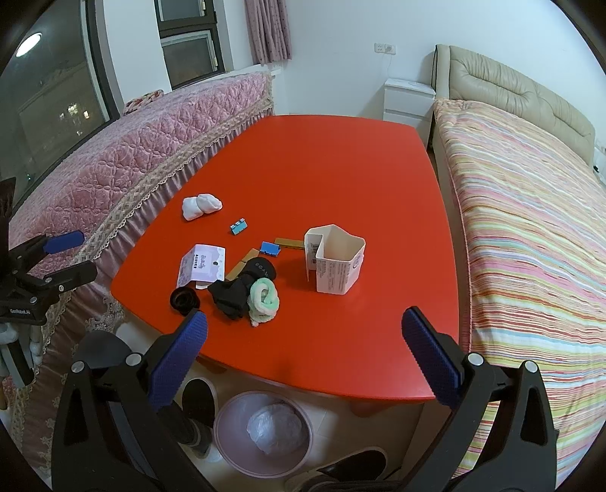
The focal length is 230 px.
Is a small leftward camera yaw a good way to centre the white crumpled wad?
1. yes 2. no
1
On which side should I place a label so it sits over the lilac printed packet @ (203,266), left or right?
1. right 2. left
2
